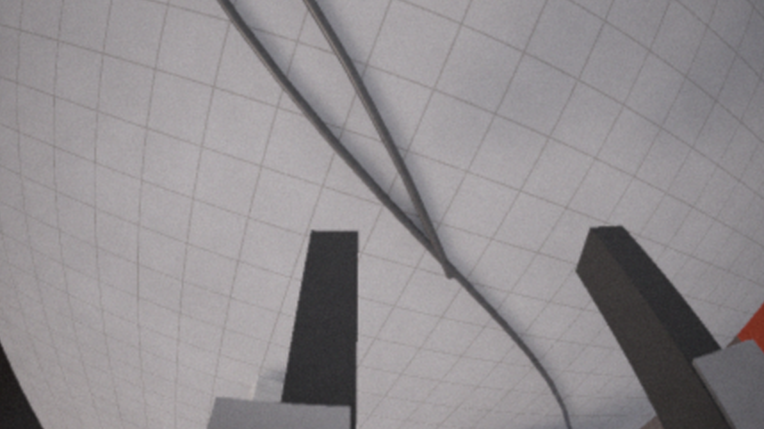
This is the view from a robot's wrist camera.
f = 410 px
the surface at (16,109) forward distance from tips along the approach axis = 0.047 meters
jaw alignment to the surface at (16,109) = left 0.189 meters / up 0.035 meters
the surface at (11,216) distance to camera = 0.167 meters
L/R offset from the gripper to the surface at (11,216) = left 0.223 meters
